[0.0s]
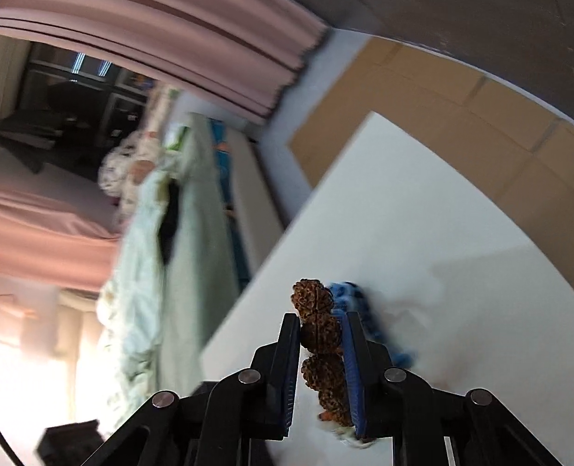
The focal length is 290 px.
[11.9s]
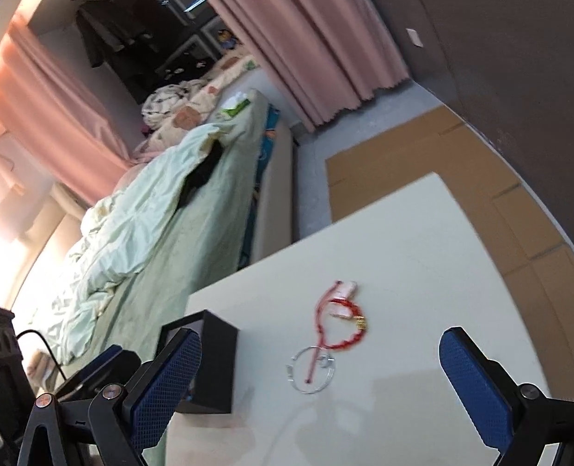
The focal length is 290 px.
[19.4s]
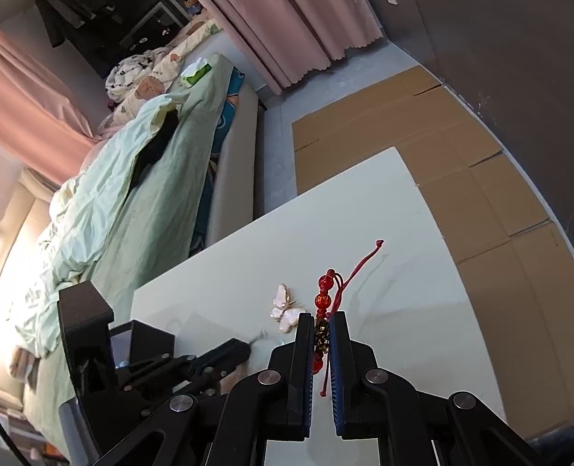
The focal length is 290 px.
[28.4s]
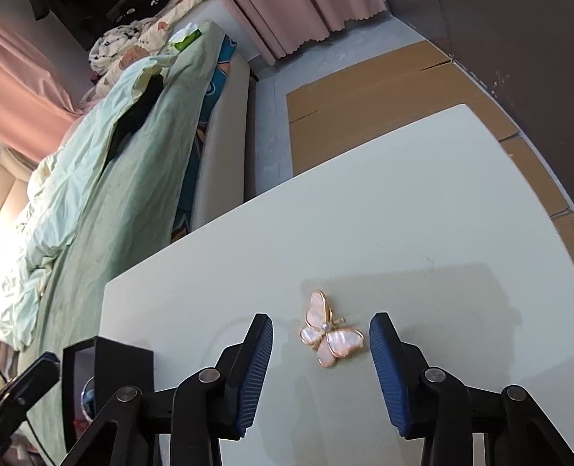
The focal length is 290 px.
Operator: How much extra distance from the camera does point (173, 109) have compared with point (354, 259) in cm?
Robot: 46.8 cm
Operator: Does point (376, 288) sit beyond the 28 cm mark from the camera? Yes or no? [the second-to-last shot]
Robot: No
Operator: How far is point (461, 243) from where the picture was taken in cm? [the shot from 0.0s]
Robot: 14.4 cm
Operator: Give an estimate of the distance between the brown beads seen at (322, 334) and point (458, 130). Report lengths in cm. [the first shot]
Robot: 72.1 cm
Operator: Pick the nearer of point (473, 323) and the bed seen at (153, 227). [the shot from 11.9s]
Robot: Point (473, 323)
